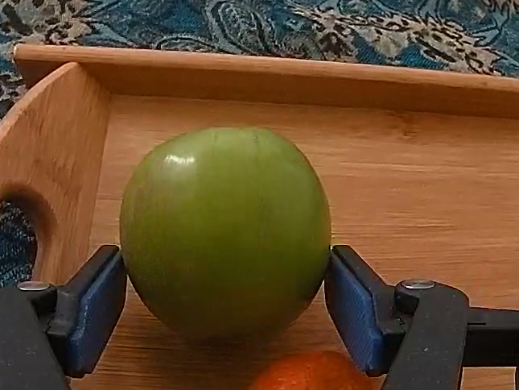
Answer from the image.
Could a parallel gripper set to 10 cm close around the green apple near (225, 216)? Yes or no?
Yes.

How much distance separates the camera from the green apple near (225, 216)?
Roughly 0.126 m.

